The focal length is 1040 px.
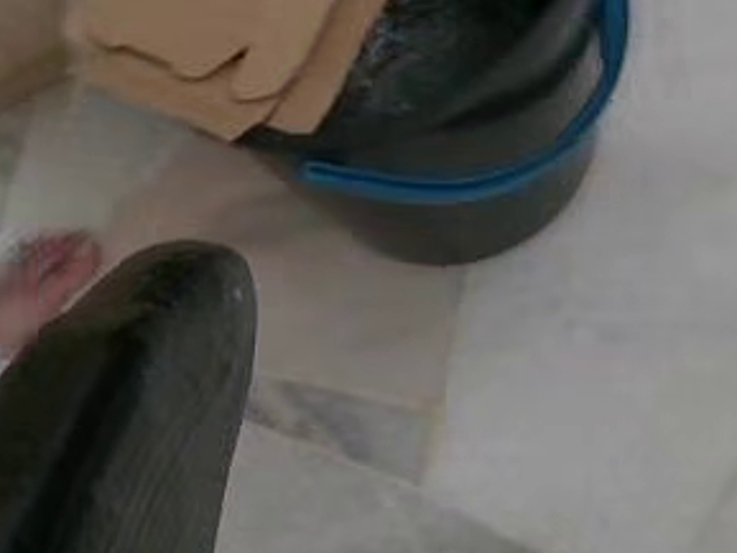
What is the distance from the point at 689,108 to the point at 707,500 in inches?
11.66

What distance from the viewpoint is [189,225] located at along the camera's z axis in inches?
34.07

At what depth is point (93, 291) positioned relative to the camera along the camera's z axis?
83 mm

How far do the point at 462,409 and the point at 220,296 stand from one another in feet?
2.249

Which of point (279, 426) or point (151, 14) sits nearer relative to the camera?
point (151, 14)

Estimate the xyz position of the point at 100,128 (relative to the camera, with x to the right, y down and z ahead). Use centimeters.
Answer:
(-23.5, -13.0, 91.0)

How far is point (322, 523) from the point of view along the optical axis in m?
0.769

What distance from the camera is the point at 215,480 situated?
95mm

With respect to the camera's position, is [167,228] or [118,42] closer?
[118,42]

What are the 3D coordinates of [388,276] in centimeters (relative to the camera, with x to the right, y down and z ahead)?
(1.4, -0.1, 80.9)

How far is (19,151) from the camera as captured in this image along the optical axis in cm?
92.5

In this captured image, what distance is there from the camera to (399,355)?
2.590 ft

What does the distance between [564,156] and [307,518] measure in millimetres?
335

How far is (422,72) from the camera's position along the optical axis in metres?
0.638

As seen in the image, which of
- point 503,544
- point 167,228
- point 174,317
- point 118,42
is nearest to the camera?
point 174,317

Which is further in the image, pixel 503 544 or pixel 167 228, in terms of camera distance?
pixel 167 228

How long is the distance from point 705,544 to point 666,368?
12.2 cm

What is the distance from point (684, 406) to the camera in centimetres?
72.8

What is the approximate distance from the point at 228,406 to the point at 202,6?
49.0cm

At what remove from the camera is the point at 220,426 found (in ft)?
0.313

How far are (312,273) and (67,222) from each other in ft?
0.740

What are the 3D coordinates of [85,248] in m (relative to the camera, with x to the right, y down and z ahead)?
(-0.237, -0.025, 0.878)

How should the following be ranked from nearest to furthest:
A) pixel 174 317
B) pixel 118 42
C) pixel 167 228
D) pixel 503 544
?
pixel 174 317 → pixel 118 42 → pixel 503 544 → pixel 167 228
